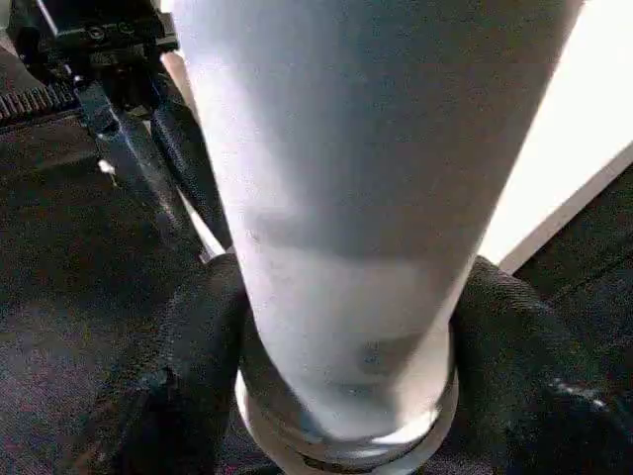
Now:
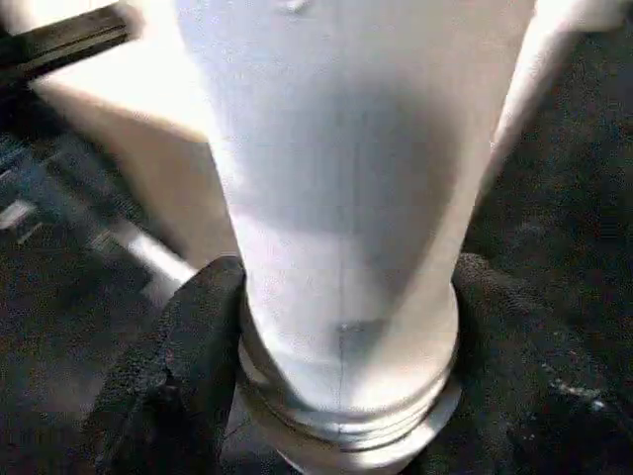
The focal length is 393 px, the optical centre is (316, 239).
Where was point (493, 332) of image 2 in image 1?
on the gripper
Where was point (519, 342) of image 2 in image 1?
on the gripper
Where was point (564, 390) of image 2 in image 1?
on the gripper
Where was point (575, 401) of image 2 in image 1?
on the gripper
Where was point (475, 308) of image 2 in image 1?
on the gripper
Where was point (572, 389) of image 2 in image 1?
on the gripper
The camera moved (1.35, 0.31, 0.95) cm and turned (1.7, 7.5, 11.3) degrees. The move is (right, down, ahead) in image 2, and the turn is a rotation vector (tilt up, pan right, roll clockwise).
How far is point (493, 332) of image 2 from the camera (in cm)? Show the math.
Same point in image 1: it moves with the camera, so can't triangulate
Depth ≈ 7.7 cm
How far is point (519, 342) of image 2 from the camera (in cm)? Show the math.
Same point in image 1: it moves with the camera, so can't triangulate
Depth ≈ 7.1 cm
